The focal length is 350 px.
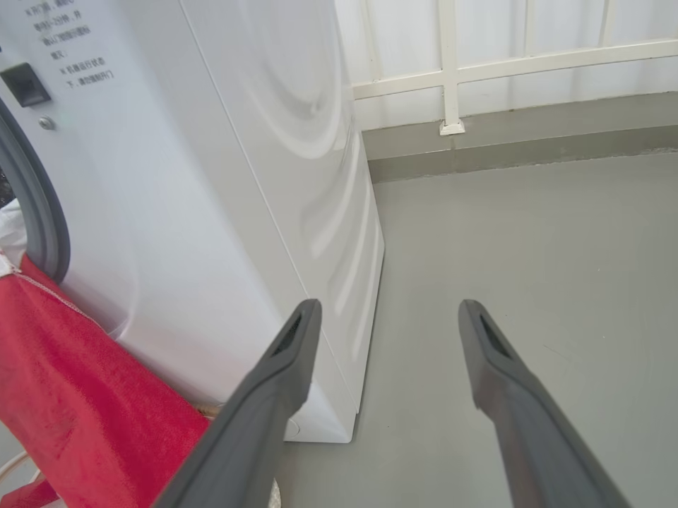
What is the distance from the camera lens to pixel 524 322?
55.0cm

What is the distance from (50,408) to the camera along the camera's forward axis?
0.34m

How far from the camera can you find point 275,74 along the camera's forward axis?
32.3 centimetres

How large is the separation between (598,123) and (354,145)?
79.1 cm

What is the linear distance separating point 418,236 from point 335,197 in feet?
1.35

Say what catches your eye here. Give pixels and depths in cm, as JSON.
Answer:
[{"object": "white railing", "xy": [450, 63], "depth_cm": 97.7}]

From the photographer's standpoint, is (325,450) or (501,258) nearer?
(325,450)

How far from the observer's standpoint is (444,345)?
0.56m

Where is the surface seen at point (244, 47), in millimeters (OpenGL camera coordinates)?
(-69, 152, -276)

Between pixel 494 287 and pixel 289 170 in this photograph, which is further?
pixel 494 287

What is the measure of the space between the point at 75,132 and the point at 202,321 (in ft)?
0.53

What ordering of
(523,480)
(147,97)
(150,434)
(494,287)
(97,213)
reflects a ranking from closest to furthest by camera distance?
(523,480) < (147,97) < (97,213) < (150,434) < (494,287)

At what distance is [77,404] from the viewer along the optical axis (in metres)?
0.34

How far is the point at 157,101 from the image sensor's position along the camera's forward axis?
198 millimetres

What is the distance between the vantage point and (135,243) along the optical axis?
0.879ft

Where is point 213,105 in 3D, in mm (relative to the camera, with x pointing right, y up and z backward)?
(-78, 93, -235)

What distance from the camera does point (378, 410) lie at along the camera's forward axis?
0.50 metres

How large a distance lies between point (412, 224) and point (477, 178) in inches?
11.22
